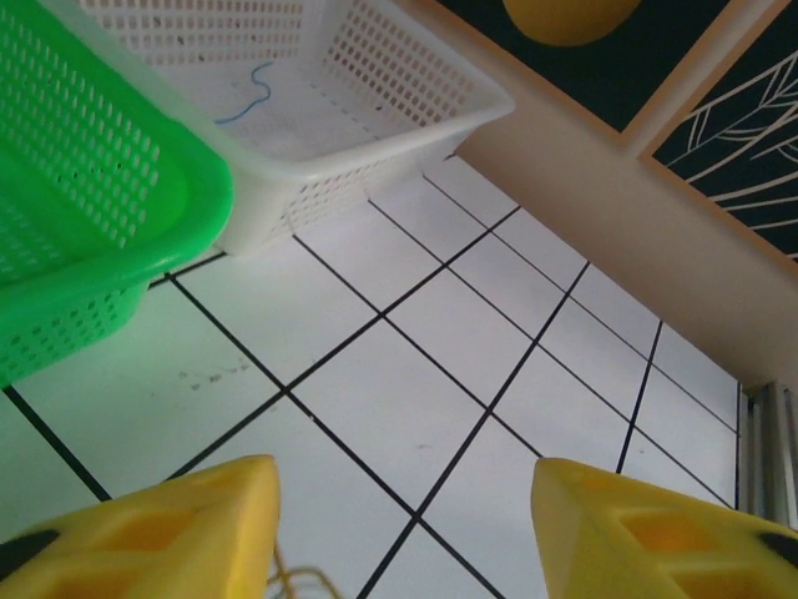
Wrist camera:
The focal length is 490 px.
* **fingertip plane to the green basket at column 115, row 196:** 19.2 centimeters
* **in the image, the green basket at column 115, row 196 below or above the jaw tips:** above
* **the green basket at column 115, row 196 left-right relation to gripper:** left
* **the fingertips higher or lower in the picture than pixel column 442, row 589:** higher
